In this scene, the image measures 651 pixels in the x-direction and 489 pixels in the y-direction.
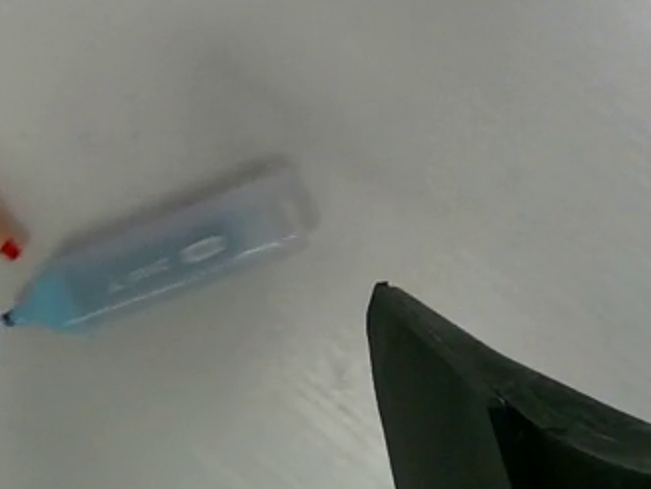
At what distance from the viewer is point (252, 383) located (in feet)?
0.772

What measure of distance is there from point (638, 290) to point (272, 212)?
0.095 metres

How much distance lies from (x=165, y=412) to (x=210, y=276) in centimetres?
4.9

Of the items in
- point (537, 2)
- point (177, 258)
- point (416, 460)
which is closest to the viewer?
point (416, 460)

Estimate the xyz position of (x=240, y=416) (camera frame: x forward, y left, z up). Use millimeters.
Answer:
(239, 26, -52)

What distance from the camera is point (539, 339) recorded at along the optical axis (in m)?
0.217

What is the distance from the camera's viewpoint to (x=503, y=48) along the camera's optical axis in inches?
7.88

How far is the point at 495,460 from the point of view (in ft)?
0.295

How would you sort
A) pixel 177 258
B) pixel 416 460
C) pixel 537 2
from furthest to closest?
pixel 177 258 → pixel 537 2 → pixel 416 460

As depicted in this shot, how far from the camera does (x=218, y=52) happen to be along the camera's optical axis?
213mm

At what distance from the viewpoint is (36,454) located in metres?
0.257

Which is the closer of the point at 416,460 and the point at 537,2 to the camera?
the point at 416,460

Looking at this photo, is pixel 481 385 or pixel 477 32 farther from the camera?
pixel 477 32

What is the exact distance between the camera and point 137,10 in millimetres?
214

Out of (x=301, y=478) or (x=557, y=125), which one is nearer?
(x=557, y=125)

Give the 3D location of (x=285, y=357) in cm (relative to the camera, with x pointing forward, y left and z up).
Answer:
(23.1, 1.2, -3.3)

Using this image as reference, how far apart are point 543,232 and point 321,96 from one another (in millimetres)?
67

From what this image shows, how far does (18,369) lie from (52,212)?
0.057 m

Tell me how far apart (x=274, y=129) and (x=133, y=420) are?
104 millimetres

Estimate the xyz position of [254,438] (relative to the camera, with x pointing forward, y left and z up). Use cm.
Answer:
(24.0, 2.2, -5.9)

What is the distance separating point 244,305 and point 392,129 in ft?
0.218

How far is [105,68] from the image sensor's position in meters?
0.220

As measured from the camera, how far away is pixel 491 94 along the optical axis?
0.668ft
